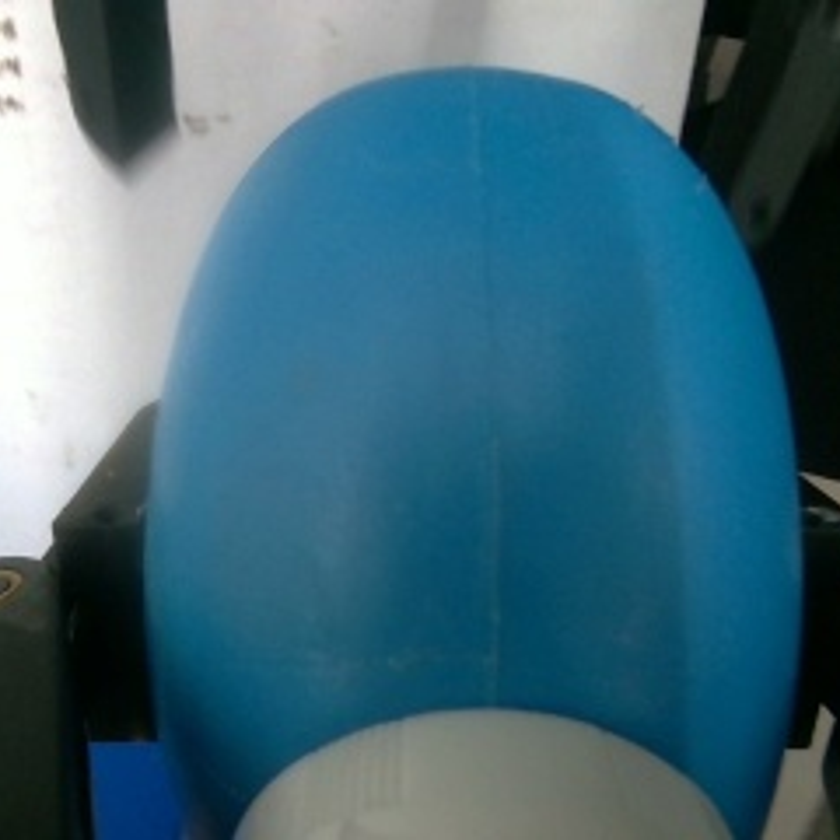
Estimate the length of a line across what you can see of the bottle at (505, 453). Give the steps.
True size ≈ 6.0 cm
Opposite edges: (155, 453), (792, 453)
Size in pixels = 792 - 155 = 637 px
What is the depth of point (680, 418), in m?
0.065
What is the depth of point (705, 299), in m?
0.069
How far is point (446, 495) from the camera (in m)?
0.064
